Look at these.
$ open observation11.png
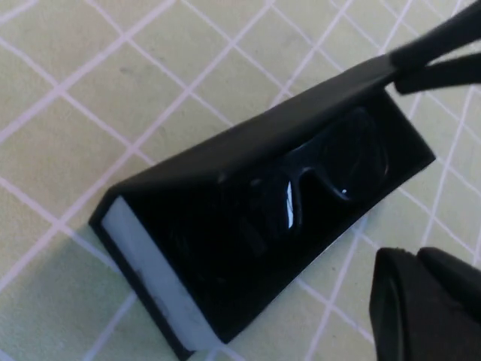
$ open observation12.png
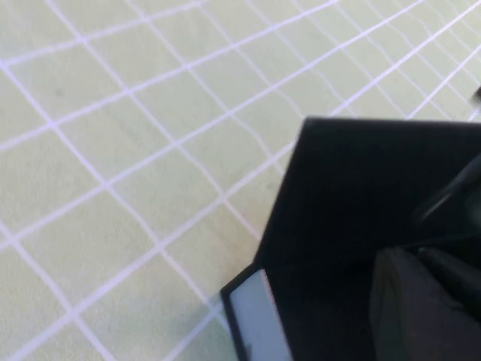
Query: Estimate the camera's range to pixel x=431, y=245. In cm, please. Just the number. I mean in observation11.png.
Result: 26.1
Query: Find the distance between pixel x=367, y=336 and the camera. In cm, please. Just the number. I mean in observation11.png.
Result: 21.4
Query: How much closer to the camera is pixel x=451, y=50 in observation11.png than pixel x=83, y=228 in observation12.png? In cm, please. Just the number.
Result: 7.3
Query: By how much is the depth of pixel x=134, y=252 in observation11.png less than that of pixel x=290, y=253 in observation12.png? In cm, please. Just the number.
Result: 2.8
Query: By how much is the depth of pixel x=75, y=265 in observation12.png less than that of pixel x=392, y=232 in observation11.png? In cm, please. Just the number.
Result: 6.0
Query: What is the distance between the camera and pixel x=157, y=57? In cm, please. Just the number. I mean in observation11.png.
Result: 22.7
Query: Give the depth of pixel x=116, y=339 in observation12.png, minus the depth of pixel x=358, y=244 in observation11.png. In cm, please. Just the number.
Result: -5.1
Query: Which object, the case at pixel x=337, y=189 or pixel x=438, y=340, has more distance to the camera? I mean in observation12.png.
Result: case at pixel x=337, y=189
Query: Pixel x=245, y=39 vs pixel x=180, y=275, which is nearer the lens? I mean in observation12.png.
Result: pixel x=180, y=275
